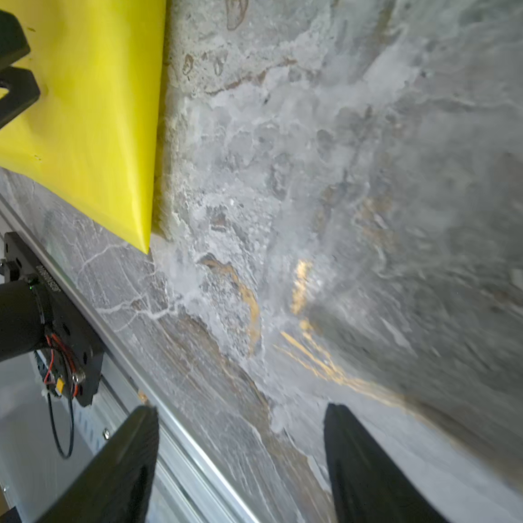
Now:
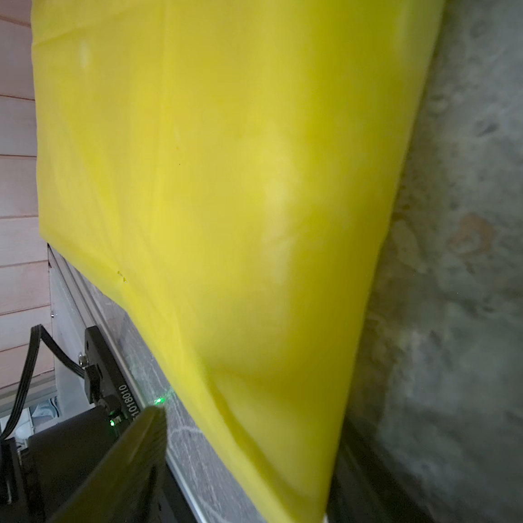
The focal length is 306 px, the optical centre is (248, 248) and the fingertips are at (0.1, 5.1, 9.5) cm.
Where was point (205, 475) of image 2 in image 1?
[100, 287]
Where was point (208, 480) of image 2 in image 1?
[101, 288]
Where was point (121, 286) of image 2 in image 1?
[38, 165]
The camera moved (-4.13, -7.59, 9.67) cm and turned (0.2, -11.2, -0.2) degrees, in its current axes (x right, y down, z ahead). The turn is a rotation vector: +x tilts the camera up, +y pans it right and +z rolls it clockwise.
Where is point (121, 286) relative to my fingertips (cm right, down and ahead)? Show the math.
In image 1: (38, 165)
Lens distortion: small, but non-square pixels can throw off triangulation
Depth: about 15.5 cm
Right of the camera = (x - centre x) * depth / focal length = (121 - 248) * 15.5 / 306 = -6.4 cm
Down from the camera = (y - centre y) * depth / focal length = (286 - 248) * 15.5 / 306 = 1.9 cm
From the fingertips = (right, down, depth) - fingertips = (-6.4, 1.9, 15.5) - (0.1, 5.1, 9.5) = (-6.5, -3.2, 6.0) cm
Would the fingertips close on that exact spot? no
